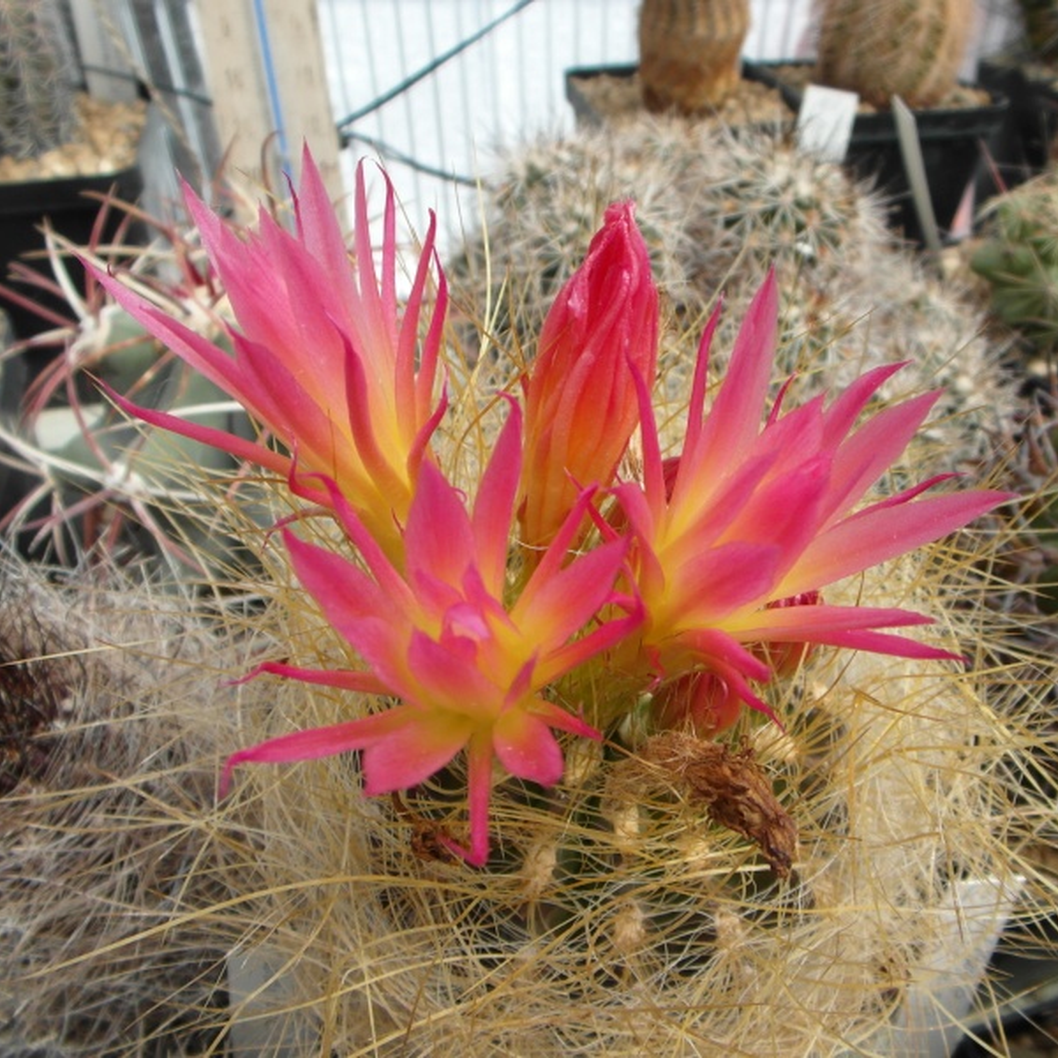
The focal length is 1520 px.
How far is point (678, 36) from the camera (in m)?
0.429
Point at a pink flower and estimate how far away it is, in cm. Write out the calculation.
Pixel: (455, 642)
Edges: (364, 787), (586, 494)
Span in pixels = sqrt((586 - 364)^2 + (787 - 494)^2) = 368 px
Actual span: about 4.1 cm
Depth = focal length * actual span / span in pixels = 1520 * 4.1 / 368 = 16.9 cm
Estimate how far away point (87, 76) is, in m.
0.466
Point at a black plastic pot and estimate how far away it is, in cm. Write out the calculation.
Pixel: (937, 147)
Edges: (762, 76), (979, 164)
Span in pixels = sqrt((979 - 762)^2 + (164 - 76)^2) = 234 px
Actual span: about 6.8 cm
Depth = focal length * actual span / span in pixels = 1520 * 6.8 / 234 = 44.2 cm
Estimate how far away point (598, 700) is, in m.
0.193
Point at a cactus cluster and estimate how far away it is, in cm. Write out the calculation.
Pixel: (729, 253)
Edges: (496, 184), (1014, 385)
Span in pixels = sqrt((1014 - 496)^2 + (385 - 184)^2) = 556 px
Actual span: about 11.5 cm
Depth = focal length * actual span / span in pixels = 1520 * 11.5 / 556 = 31.4 cm
